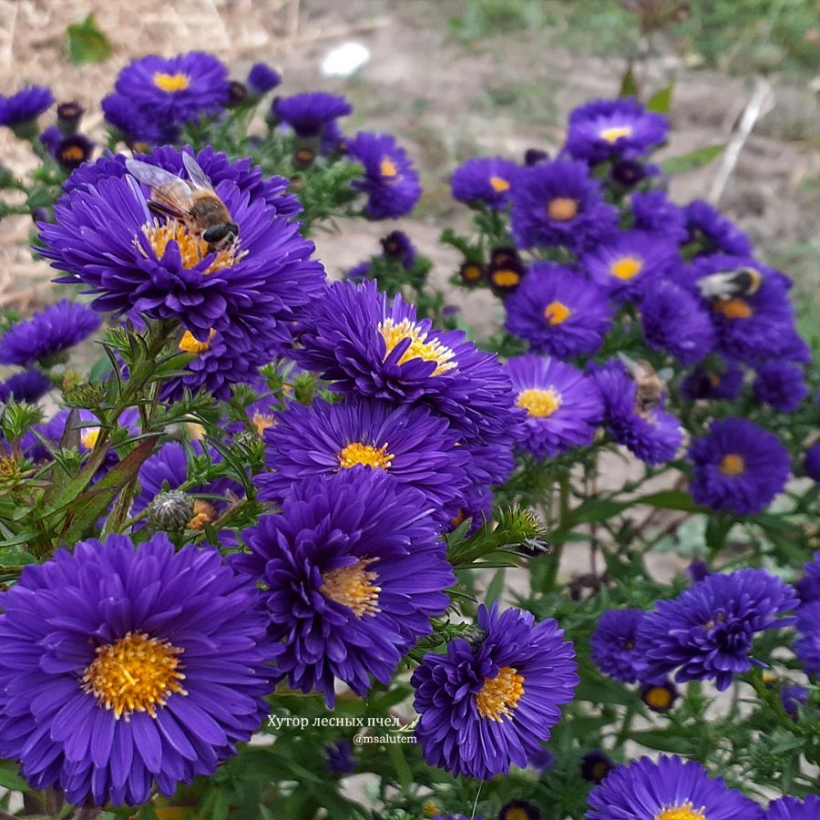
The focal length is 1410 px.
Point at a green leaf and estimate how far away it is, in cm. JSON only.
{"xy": [104, 492], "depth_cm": 21.6}
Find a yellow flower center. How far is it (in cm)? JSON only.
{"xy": [134, 674], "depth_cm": 18.8}
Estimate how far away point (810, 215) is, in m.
0.71
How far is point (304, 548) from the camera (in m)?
0.19
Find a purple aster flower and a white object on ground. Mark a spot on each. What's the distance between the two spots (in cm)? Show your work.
Purple aster flower: pixel (185, 261), depth ~ 20.5 cm
White object on ground: pixel (344, 59), depth ~ 79.7 cm
Offset across the image ~ 17.6 cm
Depth offset = 79.7 - 20.5 = 59.2 cm
Straight-line distance = sqrt(offset across the image**2 + depth offset**2) = sqrt(17.6**2 + 59.2**2) = 61.8 cm
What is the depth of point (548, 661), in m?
0.22
